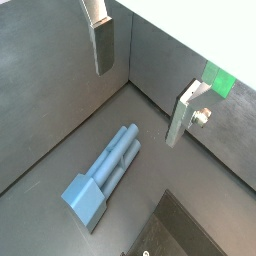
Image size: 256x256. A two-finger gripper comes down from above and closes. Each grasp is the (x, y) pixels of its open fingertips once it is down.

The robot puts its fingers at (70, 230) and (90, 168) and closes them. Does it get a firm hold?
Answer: Yes

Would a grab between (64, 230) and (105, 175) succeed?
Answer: Yes

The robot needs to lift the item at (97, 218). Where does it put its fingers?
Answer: [[66, 218], [96, 176]]

